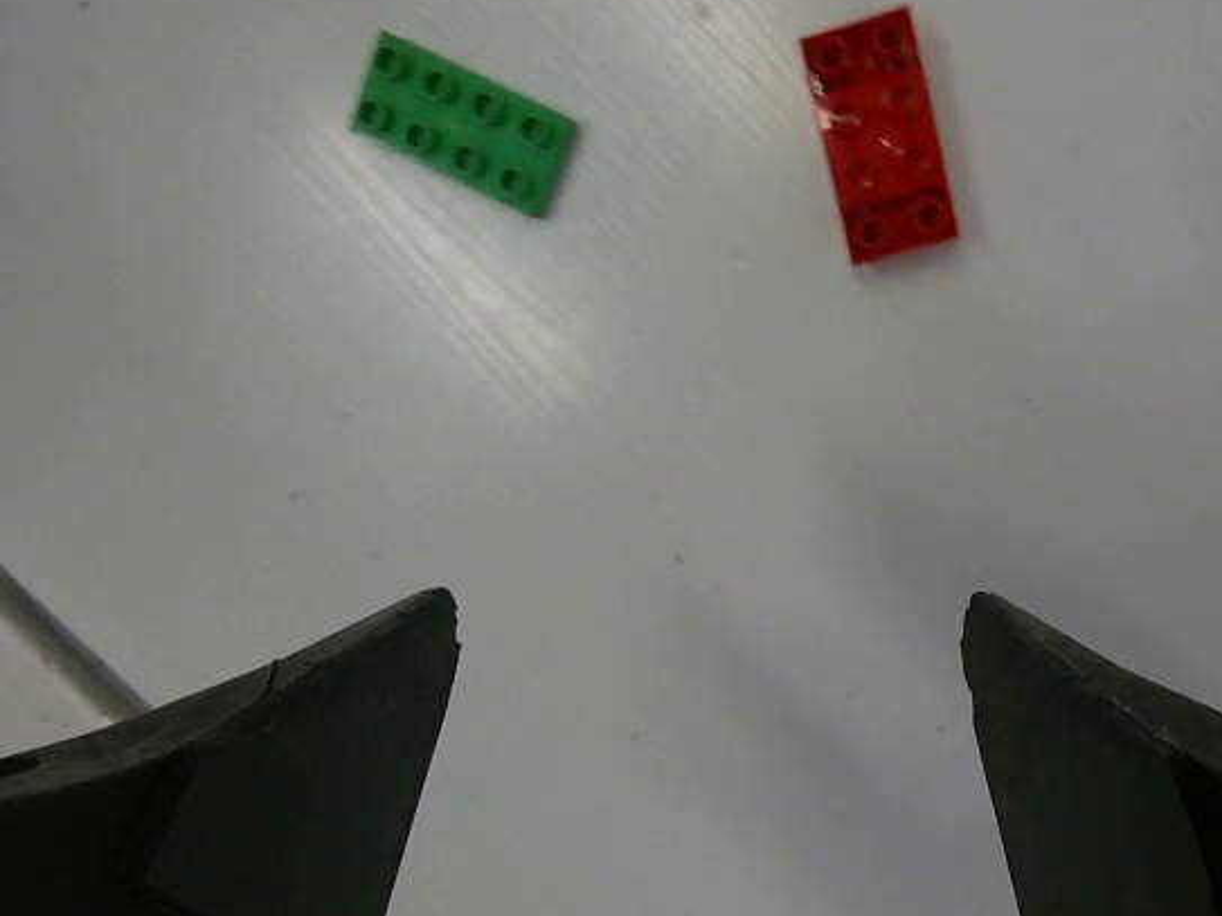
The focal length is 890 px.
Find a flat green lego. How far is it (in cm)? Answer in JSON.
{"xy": [462, 124], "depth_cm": 26.6}
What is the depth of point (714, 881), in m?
0.324
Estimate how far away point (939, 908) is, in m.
0.316
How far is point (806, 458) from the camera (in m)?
0.284
